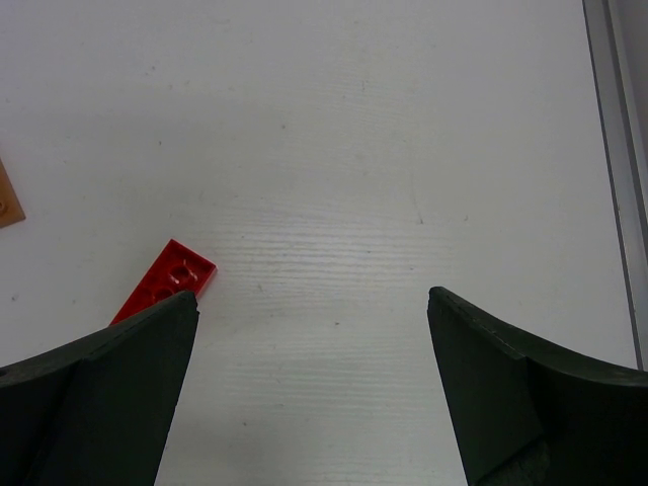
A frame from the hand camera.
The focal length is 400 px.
> the camera and the spot at [143, 24] less than 500 millimeters apart?
Yes
> how far between the red plate @ [167, 285] and the aluminium rail @ [618, 152]
Use mm. Digits only.
393
> ok so the red plate @ [167, 285] and the aluminium rail @ [618, 152], which one is further away from the camera in this shot
aluminium rail
> What's the z-distance of the spot at [25, 95] from the camera, in mm? Digits only.
264
> How far is the spot at [100, 136] from me, looking through this camera, in mm? Digits only.
267
